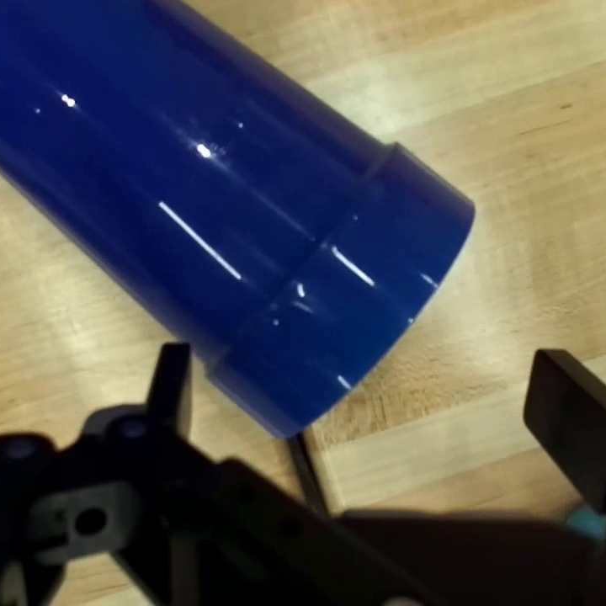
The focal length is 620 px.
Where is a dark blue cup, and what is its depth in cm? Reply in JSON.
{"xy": [166, 185], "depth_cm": 15.2}
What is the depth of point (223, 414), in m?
0.234
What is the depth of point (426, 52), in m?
0.223
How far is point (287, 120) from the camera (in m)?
0.155
